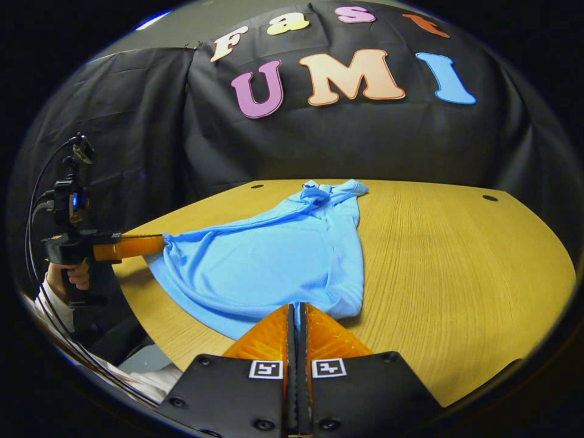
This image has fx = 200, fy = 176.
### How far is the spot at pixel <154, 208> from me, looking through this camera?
About 77.1 cm.

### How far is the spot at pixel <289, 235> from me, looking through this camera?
About 32.2 cm.

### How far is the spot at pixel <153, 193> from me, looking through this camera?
About 76.0 cm.

